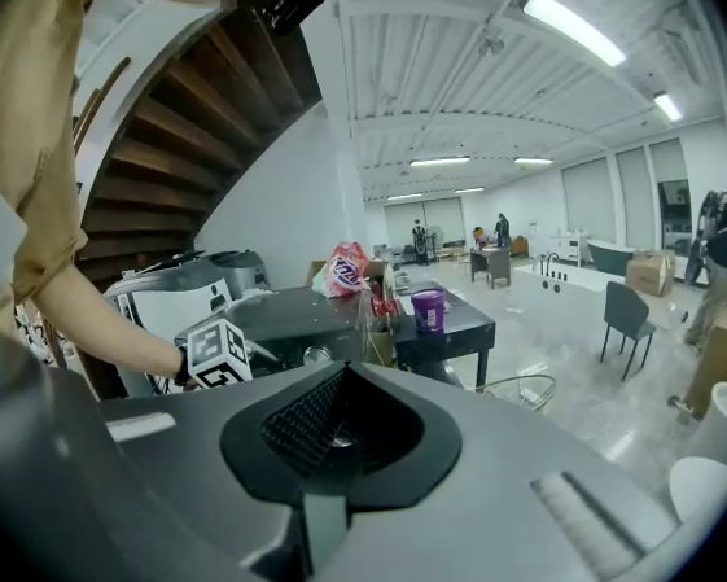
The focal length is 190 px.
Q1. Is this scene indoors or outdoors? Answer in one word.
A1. Indoors

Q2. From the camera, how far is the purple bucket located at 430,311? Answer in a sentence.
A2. Seen from the camera, the purple bucket located at 430,311 lies at a depth of 35.2 inches.

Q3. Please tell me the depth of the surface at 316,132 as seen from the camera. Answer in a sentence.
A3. As far as I can tell, the surface at 316,132 is 57.6 inches from the camera.

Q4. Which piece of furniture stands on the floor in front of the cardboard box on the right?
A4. A dark chair stands on the floor in front of the cardboard box.

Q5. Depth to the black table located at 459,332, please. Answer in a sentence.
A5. The black table located at 459,332 has a depth from the camera of 34.4 inches.

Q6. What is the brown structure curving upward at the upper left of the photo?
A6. It is a curved staircase with brown steps.

